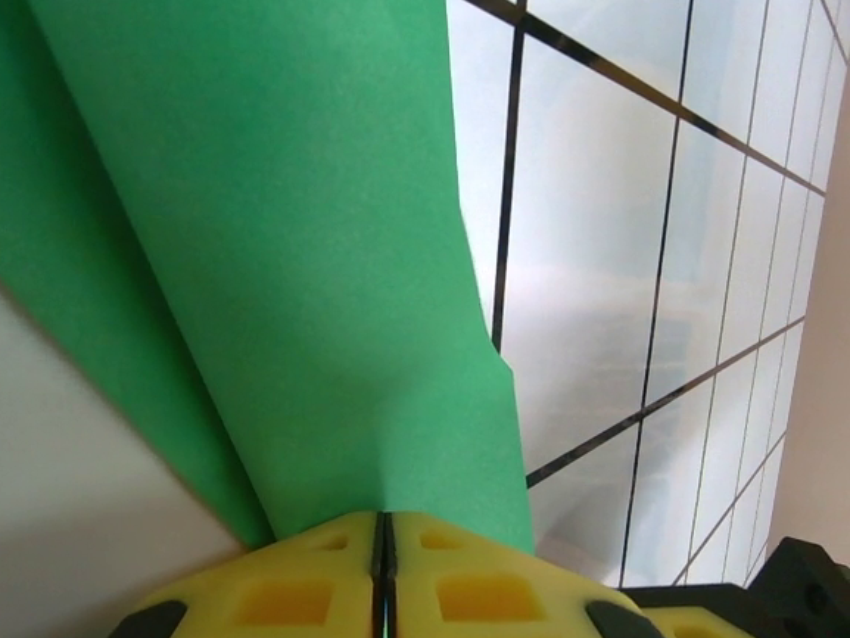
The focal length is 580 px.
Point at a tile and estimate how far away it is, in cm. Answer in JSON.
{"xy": [589, 195], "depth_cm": 14.4}
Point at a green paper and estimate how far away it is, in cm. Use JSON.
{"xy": [265, 106], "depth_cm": 6.9}
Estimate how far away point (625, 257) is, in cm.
16.7
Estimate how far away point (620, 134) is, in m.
0.153
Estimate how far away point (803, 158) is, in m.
0.369
